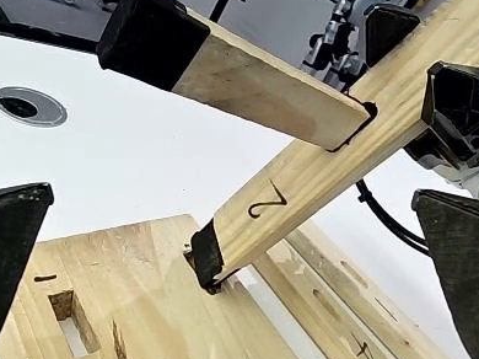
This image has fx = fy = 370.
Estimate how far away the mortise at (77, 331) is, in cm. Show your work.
Real size ≈ 3.3 cm
Opposite edges: (58, 293), (89, 353)
Size in the image = sqrt((89 - 58)^2 + (353 - 293)^2) = 68 px
Distance from the camera = focal length * real size / size in the image = 370 * 3.3 / 68 = 18.0 cm
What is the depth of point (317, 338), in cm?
27.8
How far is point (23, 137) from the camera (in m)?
0.30
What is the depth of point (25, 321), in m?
0.17
